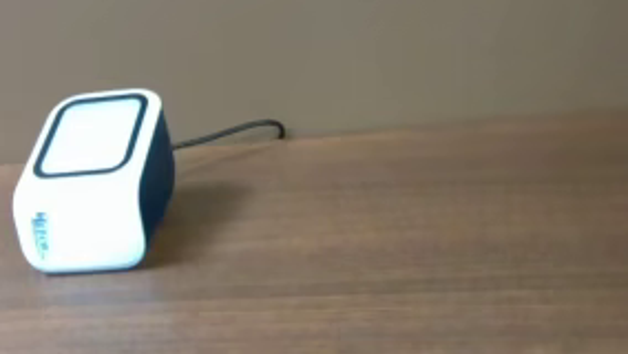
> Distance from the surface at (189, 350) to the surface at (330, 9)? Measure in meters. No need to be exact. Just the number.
0.31
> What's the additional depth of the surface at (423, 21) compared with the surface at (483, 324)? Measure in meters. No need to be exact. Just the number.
0.20
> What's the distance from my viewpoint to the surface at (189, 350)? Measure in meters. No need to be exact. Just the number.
0.41
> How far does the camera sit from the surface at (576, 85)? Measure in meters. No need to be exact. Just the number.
0.60
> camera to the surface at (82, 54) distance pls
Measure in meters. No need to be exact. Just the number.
0.64
